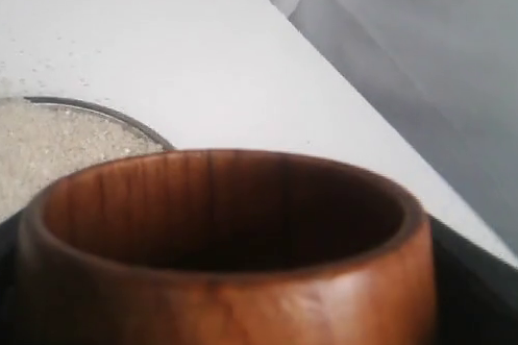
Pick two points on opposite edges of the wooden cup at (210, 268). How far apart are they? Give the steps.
Actual size ≈ 6.8 cm
Opposite edges: (17, 268), (433, 268)
Size in the image = 433 − 17 = 416 px
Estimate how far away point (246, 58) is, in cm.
55.4
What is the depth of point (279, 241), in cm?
12.9
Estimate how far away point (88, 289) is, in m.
0.07
